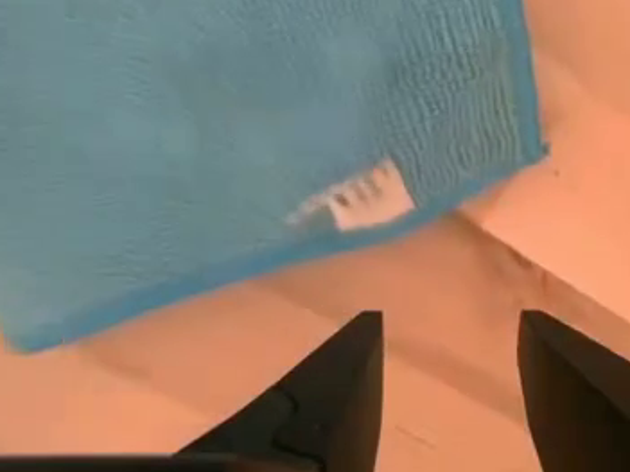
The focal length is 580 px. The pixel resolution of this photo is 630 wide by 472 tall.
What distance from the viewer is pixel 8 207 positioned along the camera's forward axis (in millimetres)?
163

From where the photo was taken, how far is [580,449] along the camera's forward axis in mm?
76

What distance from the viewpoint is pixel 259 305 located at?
0.17m

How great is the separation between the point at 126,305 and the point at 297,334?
0.155ft

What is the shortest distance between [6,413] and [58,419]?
14 mm

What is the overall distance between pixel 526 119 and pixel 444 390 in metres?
0.08

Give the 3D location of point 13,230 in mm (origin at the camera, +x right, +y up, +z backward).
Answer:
(-78, 1, -165)

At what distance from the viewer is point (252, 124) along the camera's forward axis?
15.1 centimetres

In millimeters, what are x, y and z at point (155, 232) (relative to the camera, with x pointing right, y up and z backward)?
(-41, 1, -162)

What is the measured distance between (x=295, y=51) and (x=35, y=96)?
0.210 ft

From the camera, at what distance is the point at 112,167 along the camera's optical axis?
15.7 cm

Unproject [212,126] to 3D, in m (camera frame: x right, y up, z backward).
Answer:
(-0.025, 0.028, -0.152)

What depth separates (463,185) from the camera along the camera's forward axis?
152 millimetres

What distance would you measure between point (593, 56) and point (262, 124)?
0.09 metres

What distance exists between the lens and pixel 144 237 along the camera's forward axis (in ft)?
0.54

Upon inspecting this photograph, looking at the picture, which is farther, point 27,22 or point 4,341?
point 4,341

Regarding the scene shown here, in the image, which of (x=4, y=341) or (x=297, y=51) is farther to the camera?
(x=4, y=341)

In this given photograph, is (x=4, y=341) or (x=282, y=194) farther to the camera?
(x=4, y=341)

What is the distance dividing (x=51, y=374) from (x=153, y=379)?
0.094 feet

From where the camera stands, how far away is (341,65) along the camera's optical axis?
0.14 metres

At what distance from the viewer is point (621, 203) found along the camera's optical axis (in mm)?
150
